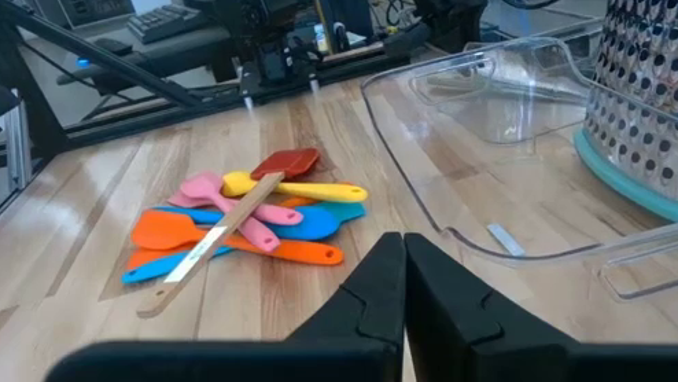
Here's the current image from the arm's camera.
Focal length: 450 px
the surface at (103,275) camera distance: 40.2 cm
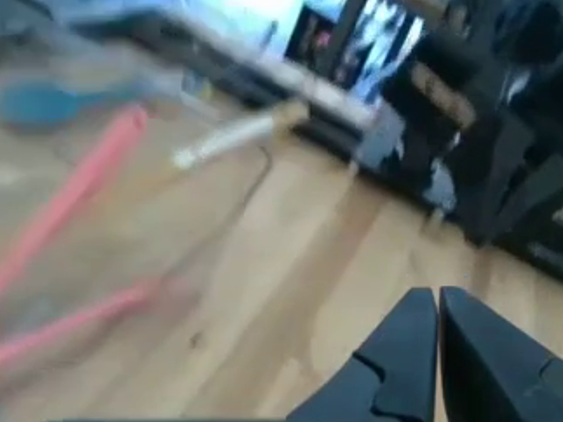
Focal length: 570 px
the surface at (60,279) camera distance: 38.0 cm
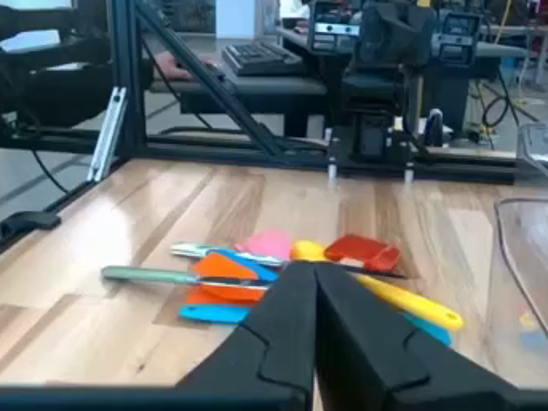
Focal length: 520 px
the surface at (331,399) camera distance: 8.4 cm
